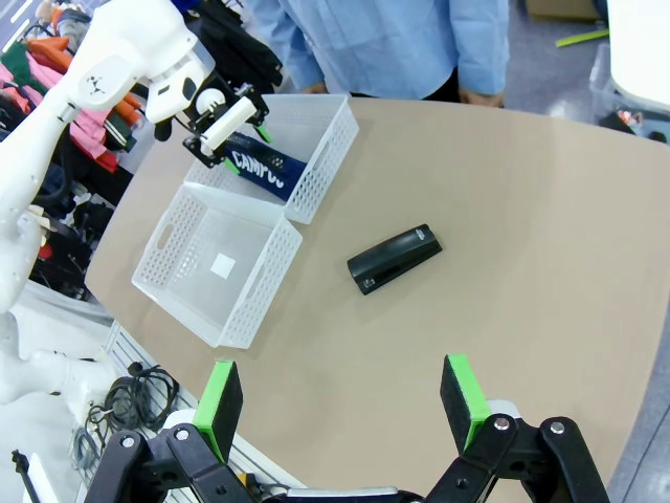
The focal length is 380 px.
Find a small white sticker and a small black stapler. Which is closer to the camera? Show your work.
Small white sticker: pixel (224, 264), depth ≈ 64.6 cm
Small black stapler: pixel (382, 262), depth ≈ 45.7 cm
Depths: 45.7 < 64.6
Closer: small black stapler
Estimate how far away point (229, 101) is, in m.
0.467
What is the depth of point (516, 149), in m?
0.472
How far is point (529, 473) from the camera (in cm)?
9.2
